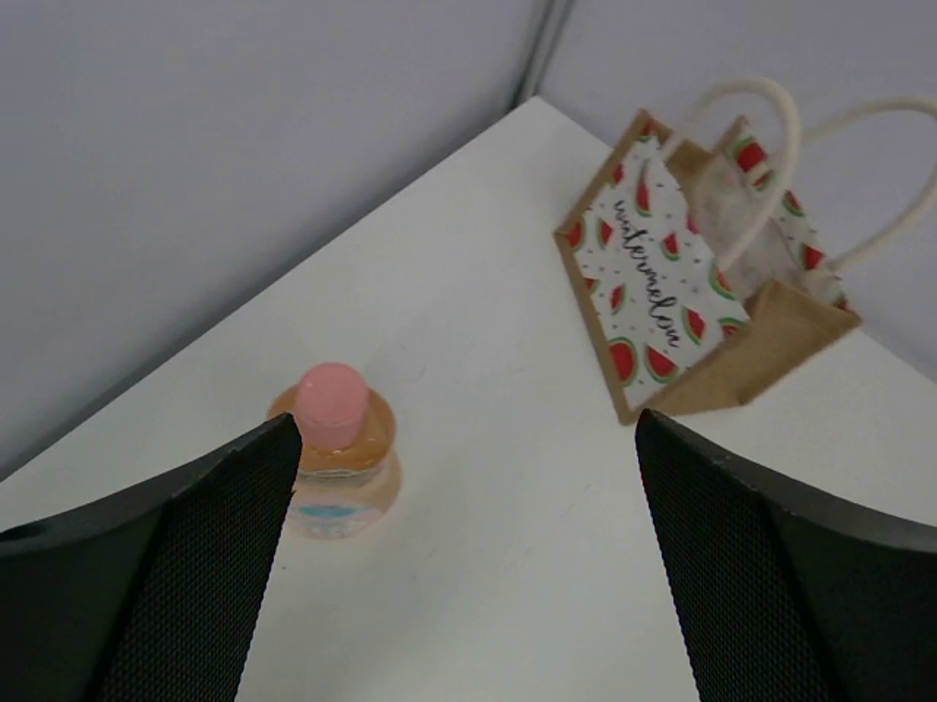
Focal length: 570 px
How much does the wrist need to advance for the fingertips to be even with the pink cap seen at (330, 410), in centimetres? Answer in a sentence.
Along the tool axis, the pink cap seen at (330, 410) sits beyond the tool tip by 5.6 cm.

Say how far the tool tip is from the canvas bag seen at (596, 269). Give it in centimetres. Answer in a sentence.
The canvas bag seen at (596, 269) sits 42.7 cm from the gripper's fingertips.

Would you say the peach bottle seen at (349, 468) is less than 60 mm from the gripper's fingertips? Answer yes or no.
No.

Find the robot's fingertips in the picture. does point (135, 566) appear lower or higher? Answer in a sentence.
In the picture, point (135, 566) appears lower than the robot's fingertips.

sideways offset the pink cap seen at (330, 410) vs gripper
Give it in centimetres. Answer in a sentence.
For the fingers to line up with the pink cap seen at (330, 410), the hand should shift 5.9 cm left.

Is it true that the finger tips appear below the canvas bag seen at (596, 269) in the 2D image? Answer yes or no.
Yes.

